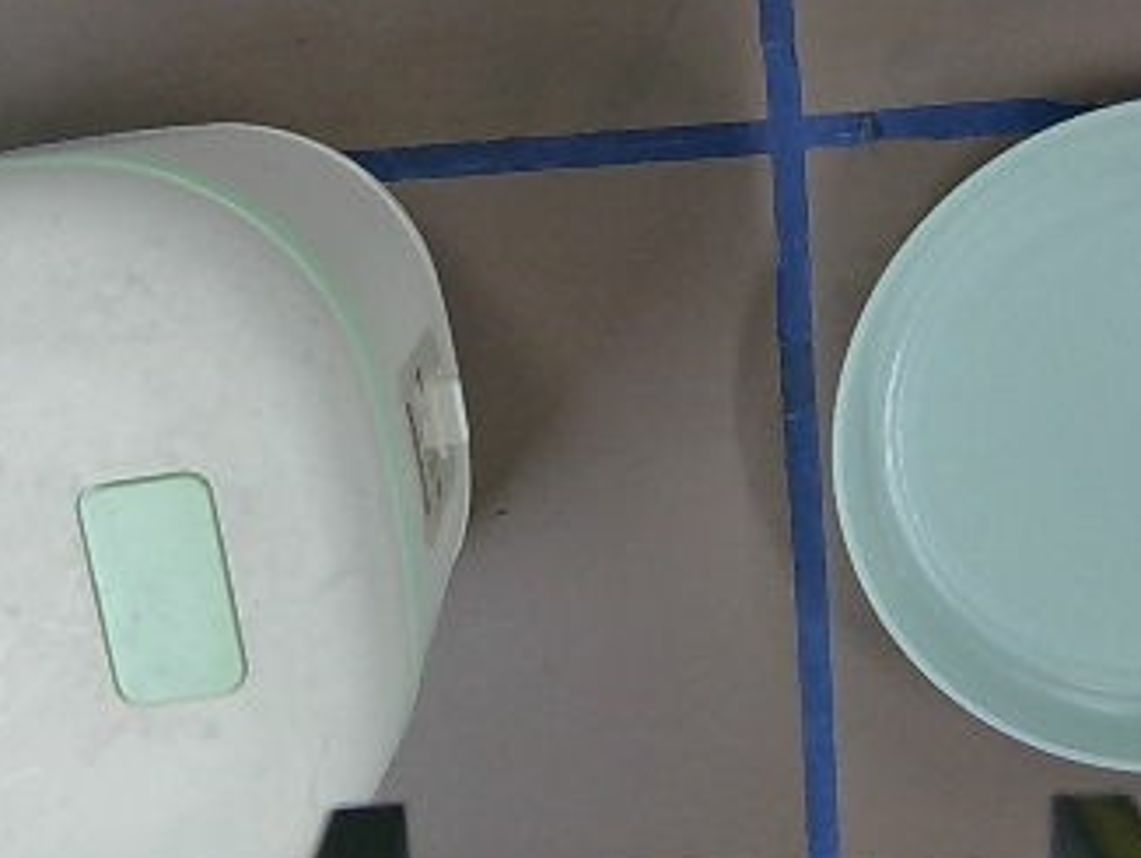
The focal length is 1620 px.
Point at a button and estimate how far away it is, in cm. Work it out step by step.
Pixel: (152, 527)
Edge pixels: (141, 480), (184, 697)
Size in the image = sqrt((184 - 141)**2 + (697 - 480)**2) = 221 px
Real size ~ 4.4 cm
Distance = focal length * real size / size in the image = 1620 * 4.4 / 221 = 32.3 cm
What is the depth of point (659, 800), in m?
0.52
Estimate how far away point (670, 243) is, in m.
0.48
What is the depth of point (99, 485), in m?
0.31
